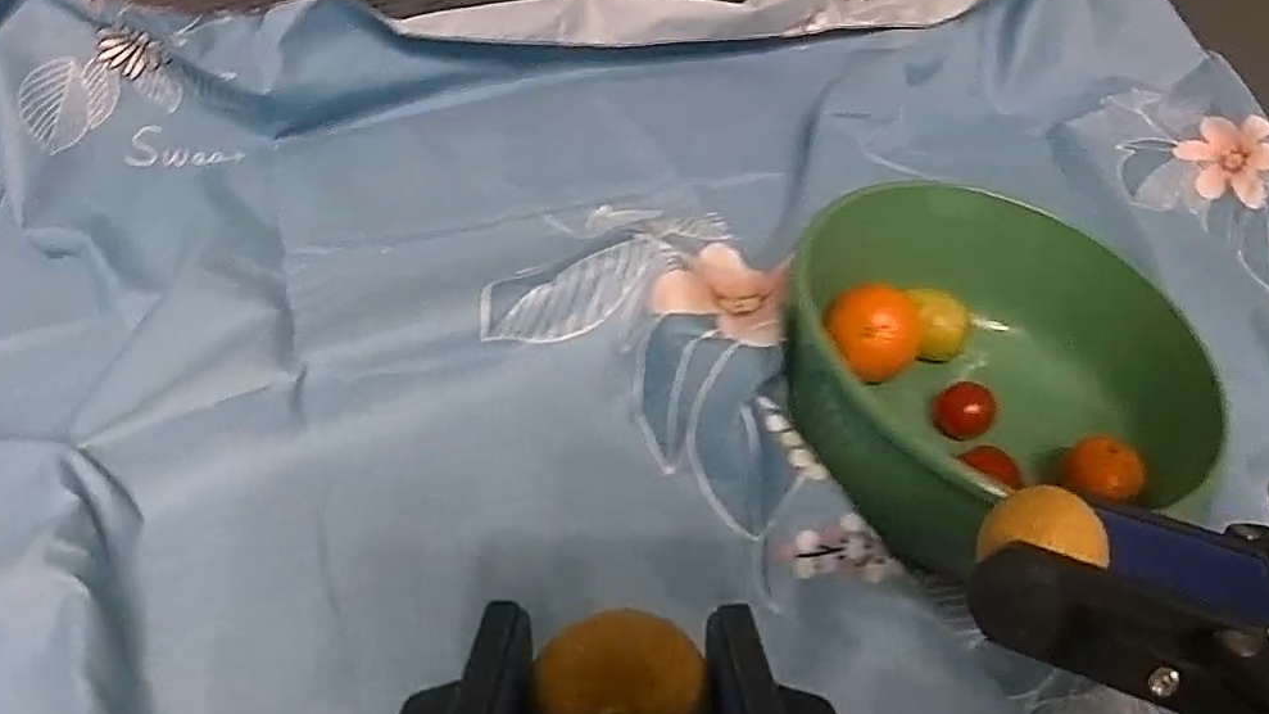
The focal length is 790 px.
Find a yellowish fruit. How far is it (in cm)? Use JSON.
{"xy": [621, 700], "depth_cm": 10.0}
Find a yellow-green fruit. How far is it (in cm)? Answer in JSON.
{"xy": [942, 317], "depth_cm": 36.1}
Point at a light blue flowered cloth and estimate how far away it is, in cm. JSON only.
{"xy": [229, 352], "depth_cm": 31.3}
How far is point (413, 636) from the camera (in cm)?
26.9
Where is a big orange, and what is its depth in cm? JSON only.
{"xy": [870, 324], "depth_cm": 34.1}
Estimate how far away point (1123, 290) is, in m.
0.33
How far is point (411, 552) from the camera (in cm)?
29.1
